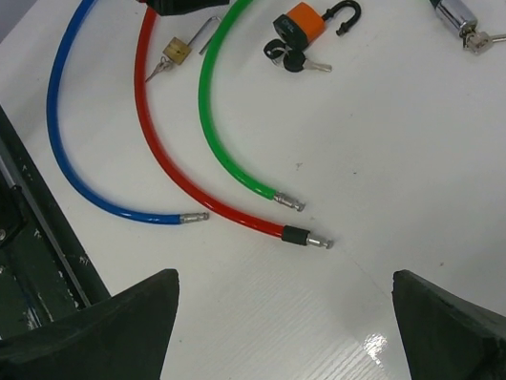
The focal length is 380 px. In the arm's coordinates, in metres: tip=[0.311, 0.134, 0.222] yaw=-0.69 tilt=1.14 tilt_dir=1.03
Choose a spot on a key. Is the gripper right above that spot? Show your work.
Key: at (297, 62)
Going straight down, the gripper lands at: (362, 306)
Gap right in the picture ≈ -0.055 m
Gap up in the picture ≈ 0.263 m
Picture right, in the arm's axes = (cos(yaw), sin(yaw)) = (cos(-0.69), sin(-0.69)) = (0.771, -0.637)
Picture up, in the arm's axes = (-sin(yaw), cos(yaw)) = (0.637, 0.771)
Move = gap right × picture right + gap up × picture up = -0.055 × (0.771, -0.637) + 0.263 × (0.637, 0.771) = (0.125, 0.238) m
New position = tip + move = (0.311, 0.134) + (0.125, 0.238) = (0.436, 0.372) m
Distance to move = √(0.125² + 0.238²) = 0.269 m
Lined up (within 0.02 m)? 0.269 ≥ 0.02, so no
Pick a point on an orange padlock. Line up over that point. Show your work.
Orange padlock: at (299, 28)
Going straight down, the gripper lands at: (362, 306)
Gap right in the picture ≈ -0.048 m
Gap up in the picture ≈ 0.297 m
Picture right, in the arm's axes = (cos(yaw), sin(yaw)) = (cos(-0.69), sin(-0.69)) = (0.771, -0.637)
Picture up, in the arm's axes = (-sin(yaw), cos(yaw)) = (0.637, 0.771)
Move = gap right × picture right + gap up × picture up = -0.048 × (0.771, -0.637) + 0.297 × (0.637, 0.771) = (0.152, 0.260) m
New position = tip + move = (0.311, 0.134) + (0.152, 0.260) = (0.463, 0.394) m
Distance to move = √(0.152² + 0.260²) = 0.301 m
Already lined up (within 0.02 m)? 0.301 ≥ 0.02, so no
